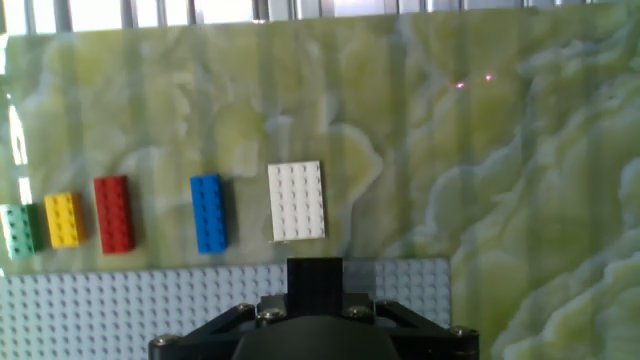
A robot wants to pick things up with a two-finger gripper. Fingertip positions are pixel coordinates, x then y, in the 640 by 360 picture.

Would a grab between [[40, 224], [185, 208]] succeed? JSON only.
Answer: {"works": false, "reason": "blocked"}

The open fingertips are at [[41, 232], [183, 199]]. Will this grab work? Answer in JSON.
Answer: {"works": false, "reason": "blocked"}

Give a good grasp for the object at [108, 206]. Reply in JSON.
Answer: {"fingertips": [[113, 158], [116, 267]]}

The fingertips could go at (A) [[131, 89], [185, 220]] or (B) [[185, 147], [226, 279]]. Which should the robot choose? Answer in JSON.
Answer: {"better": "B", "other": "slips"}

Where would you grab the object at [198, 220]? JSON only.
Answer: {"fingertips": [[178, 215], [243, 210]]}

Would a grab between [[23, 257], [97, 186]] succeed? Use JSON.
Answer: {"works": false, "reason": "slips"}

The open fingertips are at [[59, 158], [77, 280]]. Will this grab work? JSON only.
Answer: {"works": true}

